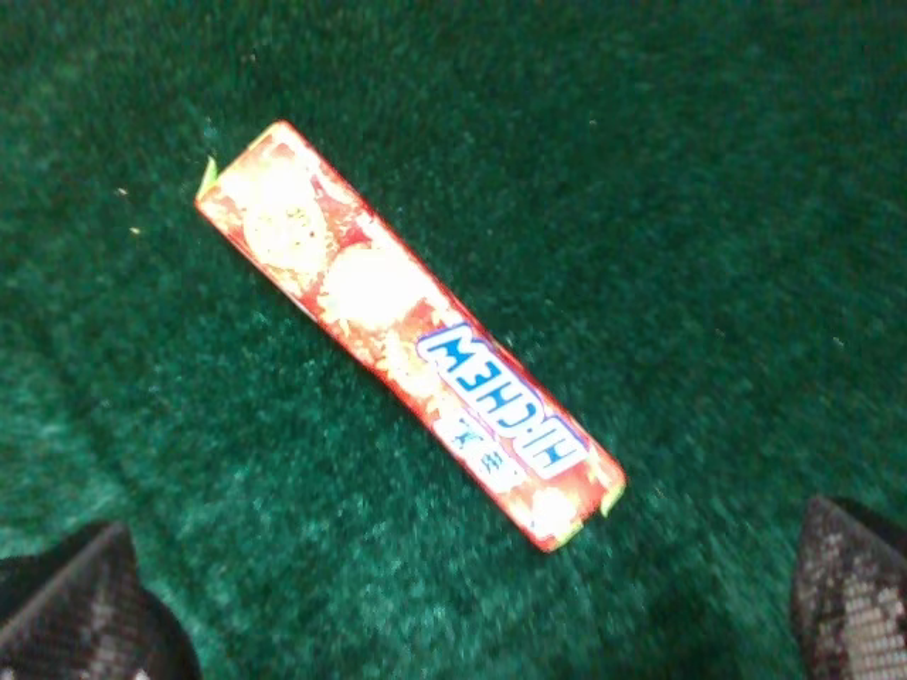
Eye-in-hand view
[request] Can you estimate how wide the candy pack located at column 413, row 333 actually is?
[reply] ~27 mm
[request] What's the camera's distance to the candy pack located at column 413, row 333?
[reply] ~210 mm
